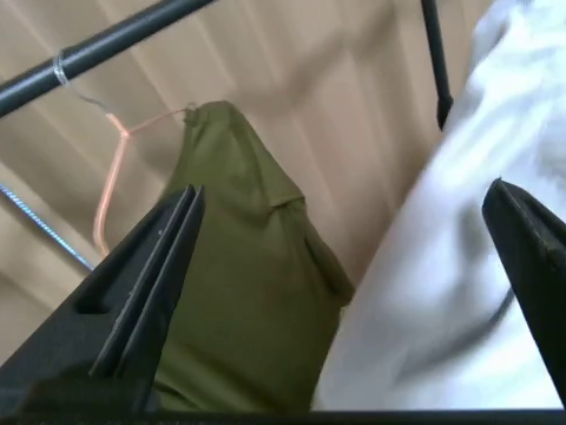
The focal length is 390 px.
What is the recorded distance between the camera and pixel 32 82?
1.098 ft

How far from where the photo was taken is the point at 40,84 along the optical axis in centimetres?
33.8

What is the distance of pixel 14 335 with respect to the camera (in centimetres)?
69.4

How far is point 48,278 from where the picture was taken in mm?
683

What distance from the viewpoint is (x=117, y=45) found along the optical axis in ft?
1.14
